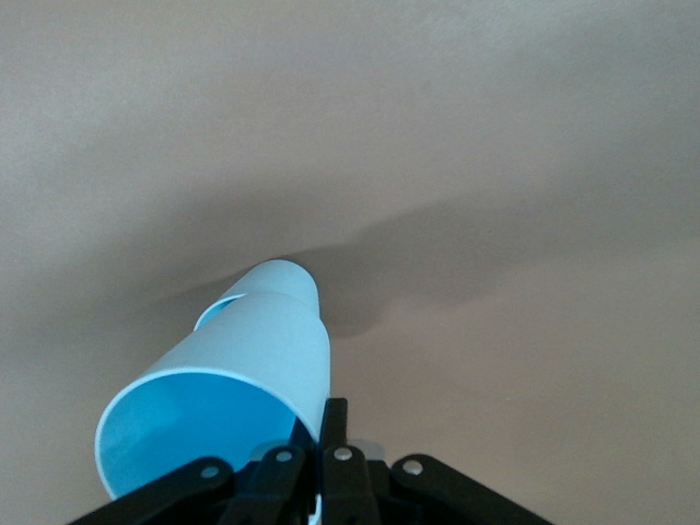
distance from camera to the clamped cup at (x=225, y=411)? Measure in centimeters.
19.5
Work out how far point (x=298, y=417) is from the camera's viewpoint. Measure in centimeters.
13.8
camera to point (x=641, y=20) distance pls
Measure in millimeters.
248
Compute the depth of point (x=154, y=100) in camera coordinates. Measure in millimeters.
270
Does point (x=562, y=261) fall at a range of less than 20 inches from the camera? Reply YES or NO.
YES
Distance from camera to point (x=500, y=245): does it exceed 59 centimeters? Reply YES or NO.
NO
